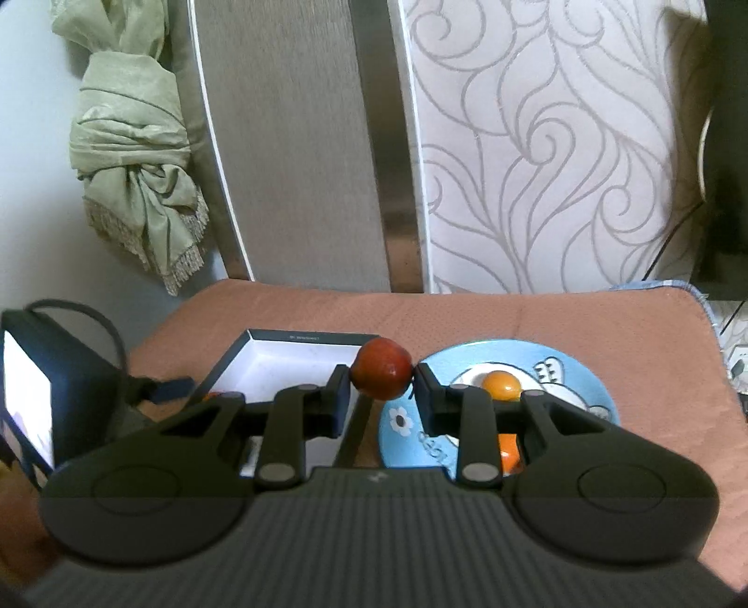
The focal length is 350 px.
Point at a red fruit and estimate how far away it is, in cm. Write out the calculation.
Position in the image: (383, 366)
Endpoints: (370, 396), (395, 342)
Apparent span = √((395 - 370)² + (396 - 342)²) = 60 px
Physical span ≈ 2.3 cm
Distance from the camera = focal length · physical span / apparent span = 350 · 2.3 / 60 = 13.4 cm
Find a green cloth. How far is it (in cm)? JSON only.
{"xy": [128, 133], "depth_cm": 40.7}
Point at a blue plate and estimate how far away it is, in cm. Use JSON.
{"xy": [538, 366], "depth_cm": 31.7}
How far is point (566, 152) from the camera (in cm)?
43.6
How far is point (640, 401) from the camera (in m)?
0.264
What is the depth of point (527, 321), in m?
0.411
